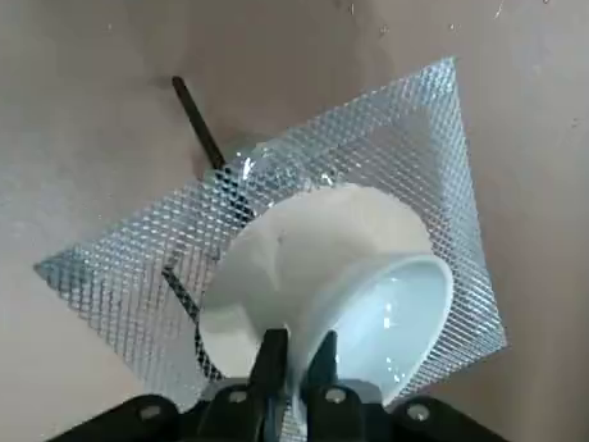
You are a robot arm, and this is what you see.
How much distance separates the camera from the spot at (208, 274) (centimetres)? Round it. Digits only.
15
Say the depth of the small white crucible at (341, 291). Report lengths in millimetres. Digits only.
139
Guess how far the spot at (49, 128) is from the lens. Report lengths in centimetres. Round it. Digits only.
24
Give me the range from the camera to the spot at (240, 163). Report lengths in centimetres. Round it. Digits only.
14
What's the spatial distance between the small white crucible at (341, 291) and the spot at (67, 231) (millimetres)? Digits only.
179
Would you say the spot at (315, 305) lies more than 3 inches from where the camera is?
Yes.
